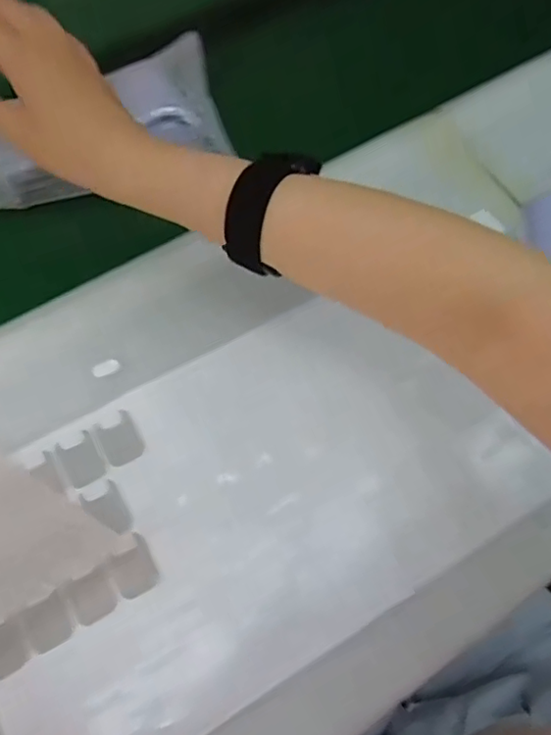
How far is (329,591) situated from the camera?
34.3cm

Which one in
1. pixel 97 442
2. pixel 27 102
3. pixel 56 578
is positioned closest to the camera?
pixel 27 102

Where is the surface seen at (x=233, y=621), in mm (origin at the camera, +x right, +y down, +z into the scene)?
(-24, 145, 334)

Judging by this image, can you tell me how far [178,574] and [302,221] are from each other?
0.699 feet

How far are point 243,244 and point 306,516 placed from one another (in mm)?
170

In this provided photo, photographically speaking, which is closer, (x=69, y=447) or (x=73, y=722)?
(x=73, y=722)

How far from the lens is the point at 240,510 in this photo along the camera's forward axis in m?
0.358

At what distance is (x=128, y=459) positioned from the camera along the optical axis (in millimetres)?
366

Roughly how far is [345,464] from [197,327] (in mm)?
135

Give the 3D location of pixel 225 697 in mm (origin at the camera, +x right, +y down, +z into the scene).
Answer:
(-27, 179, 317)

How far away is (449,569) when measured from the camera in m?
0.343

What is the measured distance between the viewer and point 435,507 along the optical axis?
35.8cm

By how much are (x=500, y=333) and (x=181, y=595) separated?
0.227 metres

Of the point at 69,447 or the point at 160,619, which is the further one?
the point at 69,447

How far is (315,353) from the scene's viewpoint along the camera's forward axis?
38.6 cm

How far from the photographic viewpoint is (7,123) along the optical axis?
30.5cm

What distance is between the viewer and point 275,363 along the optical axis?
15.16 inches

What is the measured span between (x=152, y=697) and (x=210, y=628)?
45mm

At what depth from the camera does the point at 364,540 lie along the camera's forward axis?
35.6cm

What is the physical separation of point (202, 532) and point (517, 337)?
210 millimetres

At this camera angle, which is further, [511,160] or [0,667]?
[511,160]

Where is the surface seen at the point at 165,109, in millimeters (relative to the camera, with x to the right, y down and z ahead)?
(-81, -190, 430)

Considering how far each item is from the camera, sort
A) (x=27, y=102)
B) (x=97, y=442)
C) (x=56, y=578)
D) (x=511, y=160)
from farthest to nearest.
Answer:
(x=511, y=160), (x=97, y=442), (x=56, y=578), (x=27, y=102)
